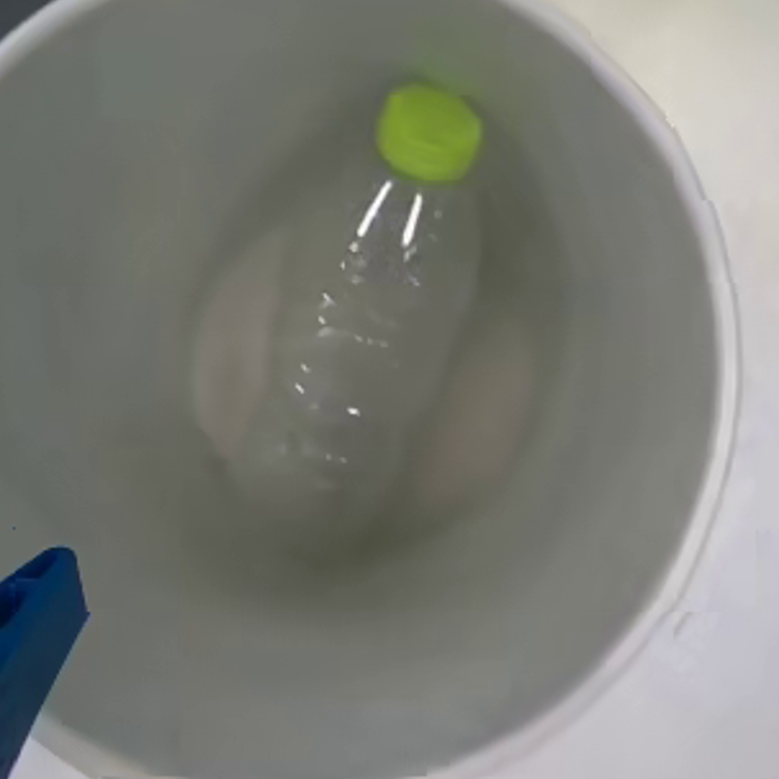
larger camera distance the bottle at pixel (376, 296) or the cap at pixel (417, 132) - The bottle.
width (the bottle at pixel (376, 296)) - 82 mm.
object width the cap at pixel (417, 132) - 31 mm.
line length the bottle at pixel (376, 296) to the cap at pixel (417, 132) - 161 mm.
